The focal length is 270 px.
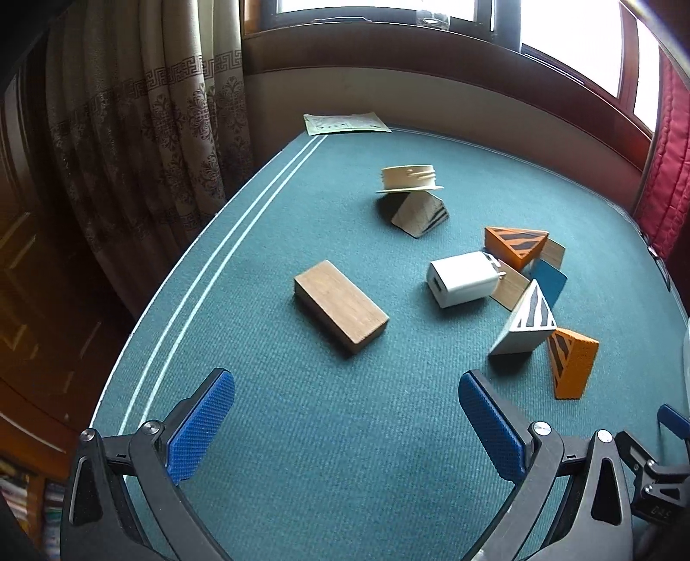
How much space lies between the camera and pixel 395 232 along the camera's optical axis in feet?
0.723

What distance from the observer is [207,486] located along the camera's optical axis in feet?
0.308

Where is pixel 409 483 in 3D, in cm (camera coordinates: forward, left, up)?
(10.2, -3.1, -9.4)

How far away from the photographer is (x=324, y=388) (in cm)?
13.5

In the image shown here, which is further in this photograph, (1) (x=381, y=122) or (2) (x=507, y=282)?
(1) (x=381, y=122)

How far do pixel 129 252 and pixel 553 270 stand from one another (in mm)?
941

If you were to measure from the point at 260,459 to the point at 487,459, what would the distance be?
11.9 centimetres

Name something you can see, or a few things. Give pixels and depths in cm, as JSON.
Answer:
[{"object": "tan striped wedge", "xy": [421, 216], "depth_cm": 21.3}, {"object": "table", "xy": [388, 453], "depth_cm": 11.3}, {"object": "thin wood tile", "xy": [511, 290], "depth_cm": 16.9}]

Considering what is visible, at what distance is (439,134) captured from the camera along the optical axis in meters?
0.423

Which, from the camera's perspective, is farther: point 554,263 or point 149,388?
point 554,263

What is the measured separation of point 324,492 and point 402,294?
0.131 meters

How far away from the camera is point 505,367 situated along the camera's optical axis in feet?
0.465

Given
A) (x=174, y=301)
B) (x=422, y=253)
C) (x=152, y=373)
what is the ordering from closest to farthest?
1. (x=152, y=373)
2. (x=174, y=301)
3. (x=422, y=253)

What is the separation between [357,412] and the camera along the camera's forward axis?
0.416 feet

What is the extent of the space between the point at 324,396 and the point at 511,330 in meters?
0.108

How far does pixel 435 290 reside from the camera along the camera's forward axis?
0.567 feet

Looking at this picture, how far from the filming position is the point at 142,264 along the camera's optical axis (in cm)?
65.7

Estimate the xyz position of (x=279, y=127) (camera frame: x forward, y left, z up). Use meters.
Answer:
(0.535, 0.158, 0.394)
